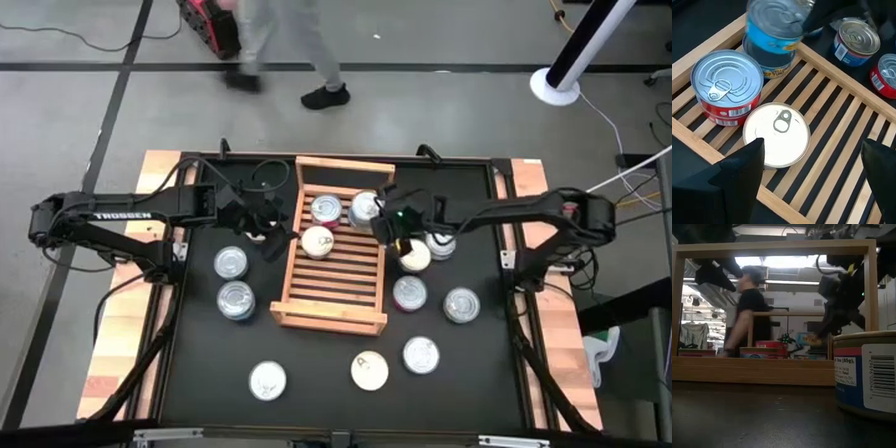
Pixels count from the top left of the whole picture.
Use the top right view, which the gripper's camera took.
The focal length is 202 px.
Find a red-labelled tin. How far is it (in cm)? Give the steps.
Pixel: (727, 84)
Endpoints: (697, 61), (754, 107)
Apparent size = sqrt((754 - 697)^2 + (107 - 61)^2) = 73 px
Real size: about 9.0 cm
Depth = focal length * real size / apparent size = 202 * 9.0 / 73 = 24.9 cm
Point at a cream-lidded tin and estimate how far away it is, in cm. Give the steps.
Pixel: (778, 134)
Endpoints: (756, 108), (799, 160)
Apparent size = sqrt((799 - 756)^2 + (160 - 108)^2) = 67 px
Real size: about 8.6 cm
Depth = focal length * real size / apparent size = 202 * 8.6 / 67 = 25.9 cm
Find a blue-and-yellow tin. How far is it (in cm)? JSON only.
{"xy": [771, 59], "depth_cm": 29.6}
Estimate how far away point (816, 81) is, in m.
0.36
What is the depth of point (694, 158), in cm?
26.5
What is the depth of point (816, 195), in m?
0.28
